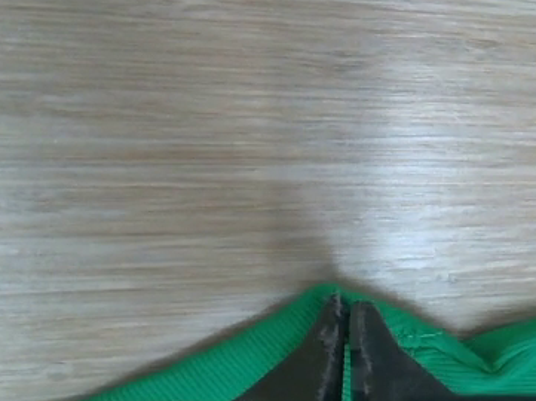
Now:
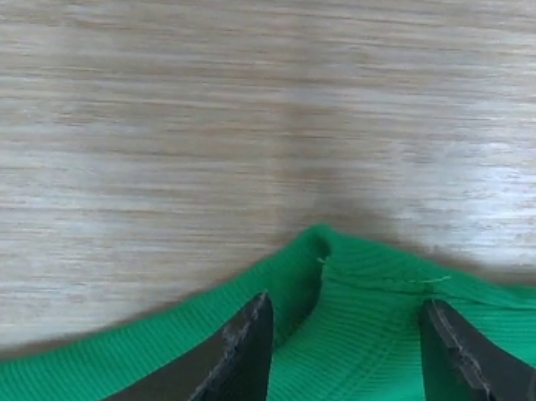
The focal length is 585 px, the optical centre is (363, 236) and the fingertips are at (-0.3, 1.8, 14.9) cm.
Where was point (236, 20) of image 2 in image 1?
[215, 103]
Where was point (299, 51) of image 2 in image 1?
[278, 130]
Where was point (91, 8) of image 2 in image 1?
[66, 97]
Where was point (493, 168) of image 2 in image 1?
[462, 228]
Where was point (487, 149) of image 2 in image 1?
[456, 211]
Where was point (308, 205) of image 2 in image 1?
[289, 273]
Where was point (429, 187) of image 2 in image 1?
[403, 249]
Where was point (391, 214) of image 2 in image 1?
[366, 275]
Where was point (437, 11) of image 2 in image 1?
[409, 88]
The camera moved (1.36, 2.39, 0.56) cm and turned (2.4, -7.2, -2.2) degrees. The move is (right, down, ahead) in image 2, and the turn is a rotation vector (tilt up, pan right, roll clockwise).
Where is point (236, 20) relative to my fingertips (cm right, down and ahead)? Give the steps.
Same point in image 1: (215, 103)
Lens distortion: small
Corrected for the turn = (215, 103) rotated by (-2.4, 7.2, 2.2) degrees = (297, 127)
Disparity in y = 127 - 20 = 107 px
Pixels from centre = 127 - 236 = -109 px
Depth = (focal length * move down - pixels from centre * move ahead) / disparity = (585 * 2.39 - (-109) * 0.56) / 107 = (1398.15 - (-61.04)) / 107 = 1459.19 / 107 = 13.6 cm
Right of the camera = (x - centre x) * depth / focal length = (236 - 363) * 13.6 / 585 = -3.0 cm
Down from the camera = (y - centre y) * depth / focal length = (20 - 236) * 13.6 / 585 = -5.0 cm
From the fingertips = (right, down, depth) - fingertips = (-3.0, -5.0, 13.6) - (-0.3, 1.8, 14.9) = (-2.7, -6.8, -1.3) cm
Would the fingertips close on that exact spot? no
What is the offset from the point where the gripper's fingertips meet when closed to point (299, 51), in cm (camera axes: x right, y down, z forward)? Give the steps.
Same point in image 1: (278, 130)
Lens distortion: small
Corrected for the turn = (278, 130) rotated by (-2.4, 7.2, 2.2) degrees = (356, 154)
Disparity in y = 154 - 51 = 103 px
Pixels from centre = 154 - 236 = -82 px
Depth = (focal length * move down - pixels from centre * move ahead) / disparity = (585 * 2.39 - (-82) * 0.56) / 103 = (1398.15 - (-45.92)) / 103 = 1444.07 / 103 = 14.0 cm
Right of the camera = (x - centre x) * depth / focal length = (299 - 363) * 14.0 / 585 = -1.5 cm
Down from the camera = (y - centre y) * depth / focal length = (51 - 236) * 14.0 / 585 = -4.4 cm
From the fingertips = (right, down, depth) - fingertips = (-1.5, -4.4, 14.0) - (-0.3, 1.8, 14.9) = (-1.2, -6.2, -0.9) cm
Would the fingertips close on that exact spot? no
